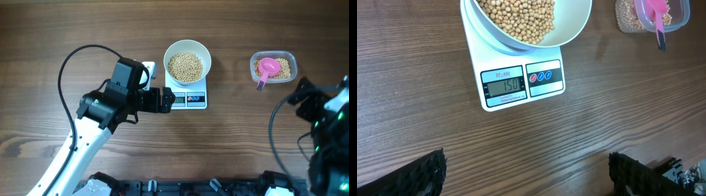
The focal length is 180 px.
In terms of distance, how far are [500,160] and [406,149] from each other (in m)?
0.133

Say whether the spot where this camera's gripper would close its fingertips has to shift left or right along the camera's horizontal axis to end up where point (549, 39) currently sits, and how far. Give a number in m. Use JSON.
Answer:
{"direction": "right", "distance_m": 0.027}

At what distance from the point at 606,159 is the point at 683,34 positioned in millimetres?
446

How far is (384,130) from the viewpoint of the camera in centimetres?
22.7

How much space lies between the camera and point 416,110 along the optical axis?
0.242 m

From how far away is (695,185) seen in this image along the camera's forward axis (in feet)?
1.683

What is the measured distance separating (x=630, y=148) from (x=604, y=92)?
154mm

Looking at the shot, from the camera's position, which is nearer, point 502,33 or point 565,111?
point 502,33

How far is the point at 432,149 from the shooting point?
9.81 inches

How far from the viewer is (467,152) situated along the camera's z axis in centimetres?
26.9

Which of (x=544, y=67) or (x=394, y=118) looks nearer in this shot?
(x=394, y=118)

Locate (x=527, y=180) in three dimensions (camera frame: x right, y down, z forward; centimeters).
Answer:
(-0.7, 14.3, 30.8)

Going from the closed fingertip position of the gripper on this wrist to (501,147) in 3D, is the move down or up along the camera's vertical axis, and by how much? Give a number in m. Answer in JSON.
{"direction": "down", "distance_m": 0.047}

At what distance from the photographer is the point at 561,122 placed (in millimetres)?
337

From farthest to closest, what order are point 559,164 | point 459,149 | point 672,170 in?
point 672,170 > point 559,164 > point 459,149

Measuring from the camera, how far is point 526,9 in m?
0.244

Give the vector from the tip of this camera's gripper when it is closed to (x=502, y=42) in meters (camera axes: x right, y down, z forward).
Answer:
(-0.037, -0.106, 0.133)

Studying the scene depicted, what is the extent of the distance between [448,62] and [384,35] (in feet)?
0.265

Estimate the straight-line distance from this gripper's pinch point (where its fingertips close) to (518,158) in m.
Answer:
0.218

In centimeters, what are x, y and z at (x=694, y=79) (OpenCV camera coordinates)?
(49.5, -5.7, 53.2)

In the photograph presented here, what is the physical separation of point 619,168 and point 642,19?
35.0 centimetres

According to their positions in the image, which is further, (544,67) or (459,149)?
(544,67)

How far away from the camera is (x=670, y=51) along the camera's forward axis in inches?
19.03

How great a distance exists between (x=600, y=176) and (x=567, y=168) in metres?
0.090

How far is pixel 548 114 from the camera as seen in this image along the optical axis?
0.326m

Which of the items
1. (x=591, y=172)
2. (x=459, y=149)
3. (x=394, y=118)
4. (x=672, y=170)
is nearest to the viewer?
(x=394, y=118)

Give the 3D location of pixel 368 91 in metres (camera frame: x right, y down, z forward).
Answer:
(-0.206, -0.008, 0.221)
